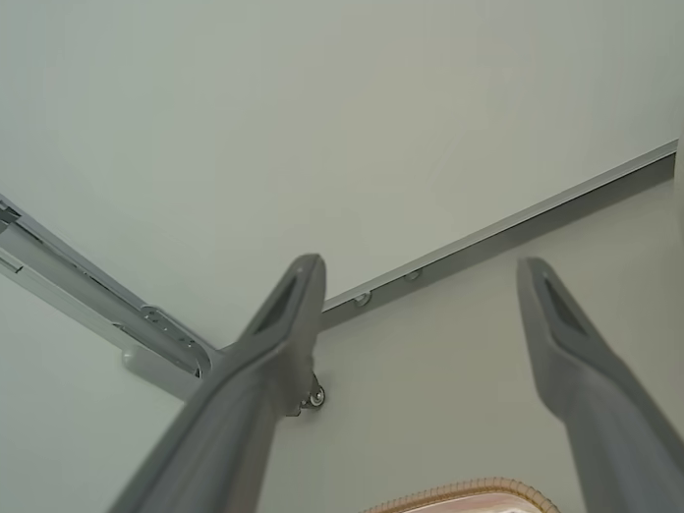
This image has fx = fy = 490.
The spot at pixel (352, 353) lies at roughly 84.5 centimetres from the camera.
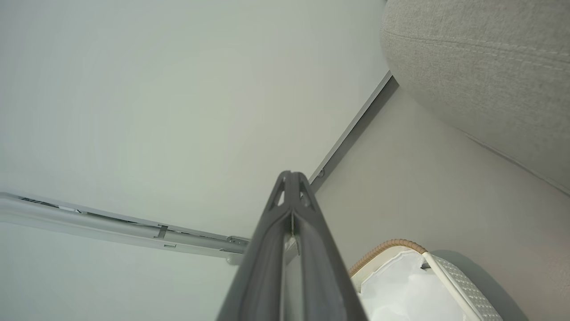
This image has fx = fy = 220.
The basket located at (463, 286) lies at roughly 28.1 centimetres from the camera.
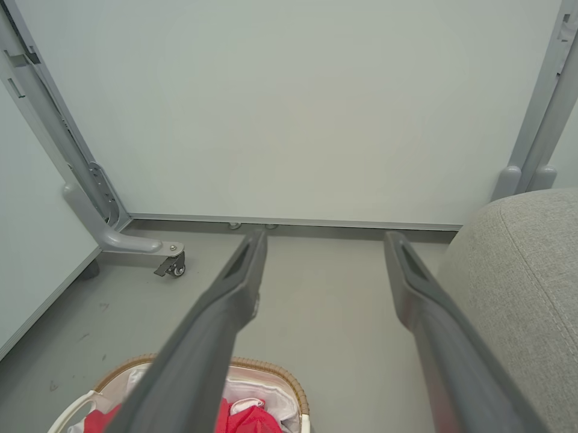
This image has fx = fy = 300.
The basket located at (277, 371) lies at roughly 38.5 centimetres from the camera.
